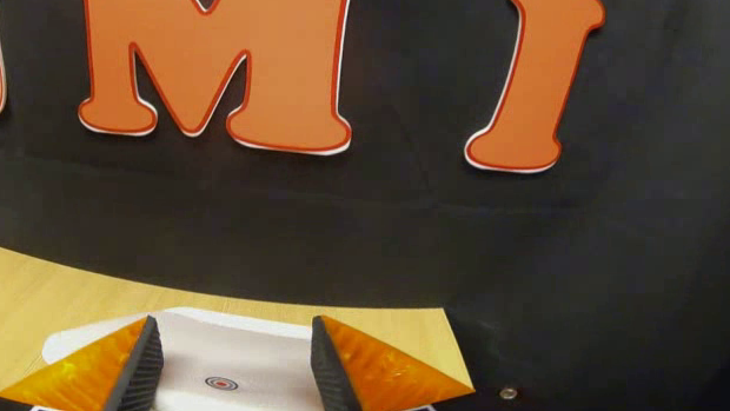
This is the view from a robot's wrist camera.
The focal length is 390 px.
Input: What is the Euclidean distance between the surface at x=333, y=161 and the surface at x=204, y=95 in centimetres?
Output: 17.4
Input: What is the Euclidean distance between the surface at x=99, y=153 and the surface at x=456, y=20 in centimetres?
Output: 47.8
Input: What is the Euclidean distance between the surface at x=39, y=183 and the surface at x=460, y=33 in centimetres?
Output: 63.4
Input: Tell me if the surface at x=204, y=95 is farther away than the surface at x=39, y=183. Return a boolean.
Output: false
